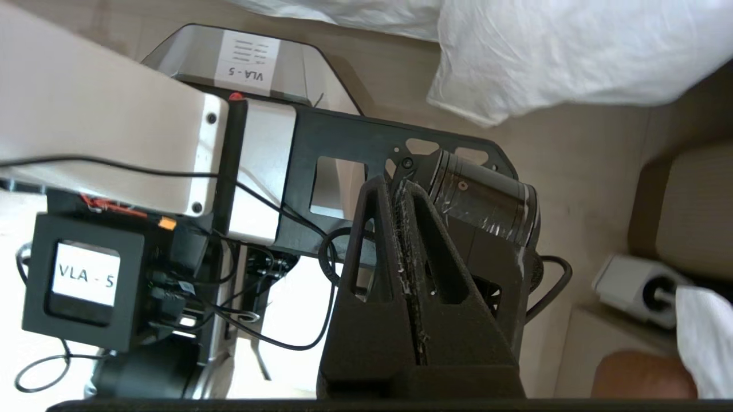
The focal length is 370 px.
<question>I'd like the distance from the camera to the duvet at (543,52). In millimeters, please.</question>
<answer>456mm.</answer>
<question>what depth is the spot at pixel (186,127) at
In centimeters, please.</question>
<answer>36cm.</answer>
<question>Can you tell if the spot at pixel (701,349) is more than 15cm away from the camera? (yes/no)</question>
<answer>Yes.</answer>
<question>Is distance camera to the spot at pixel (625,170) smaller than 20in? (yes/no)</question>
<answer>No.</answer>
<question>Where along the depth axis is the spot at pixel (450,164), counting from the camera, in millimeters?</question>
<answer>221mm.</answer>
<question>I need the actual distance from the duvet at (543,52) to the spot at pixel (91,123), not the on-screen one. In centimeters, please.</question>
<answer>48cm.</answer>
